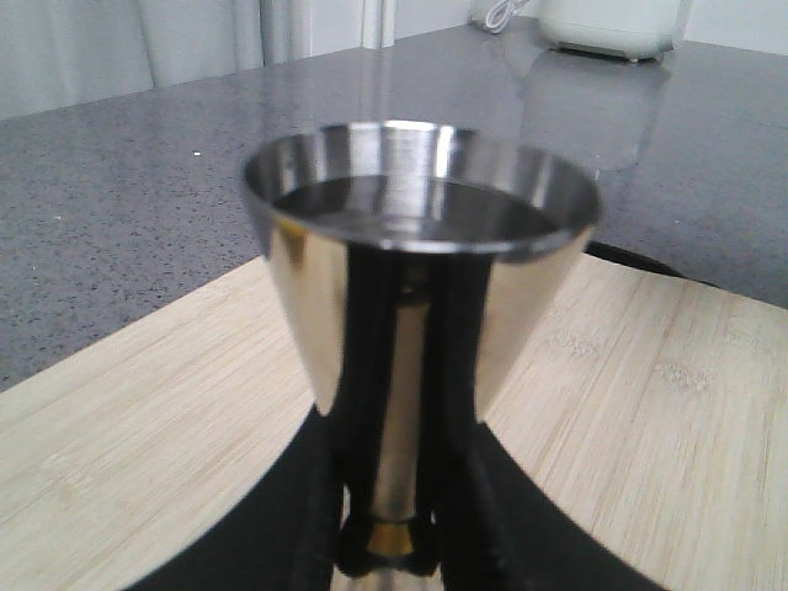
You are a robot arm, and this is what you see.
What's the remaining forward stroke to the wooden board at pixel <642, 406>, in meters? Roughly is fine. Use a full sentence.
The gripper's remaining advance to be level with the wooden board at pixel <642, 406> is 0.10 m.
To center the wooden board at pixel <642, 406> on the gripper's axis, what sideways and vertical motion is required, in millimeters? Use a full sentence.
To center the wooden board at pixel <642, 406> on the tool axis, the gripper moves 93 mm right and 54 mm down.
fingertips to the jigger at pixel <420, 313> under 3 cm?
nope
